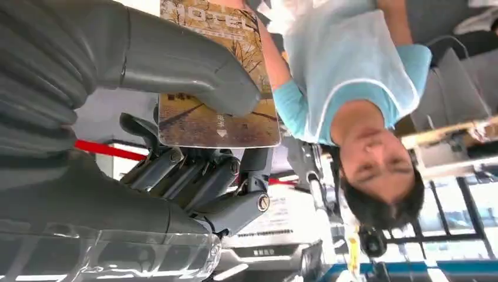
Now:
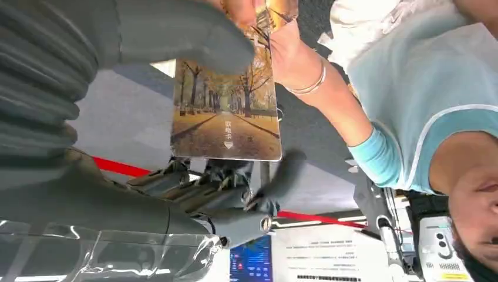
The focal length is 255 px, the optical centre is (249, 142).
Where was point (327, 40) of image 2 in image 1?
[266, 9]
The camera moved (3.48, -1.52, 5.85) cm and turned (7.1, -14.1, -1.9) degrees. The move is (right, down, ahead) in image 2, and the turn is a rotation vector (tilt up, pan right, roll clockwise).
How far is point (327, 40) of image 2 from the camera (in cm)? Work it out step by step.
Same point in image 1: (266, 9)
Lens distortion: small
Corrected for the turn = (266, 9) rotated by (-7.1, 14.1, 1.9) degrees = (333, 43)
Shift in x = 333 - 327 = 6 px, too small to triangulate
Estimated depth ≈ 76.8 cm
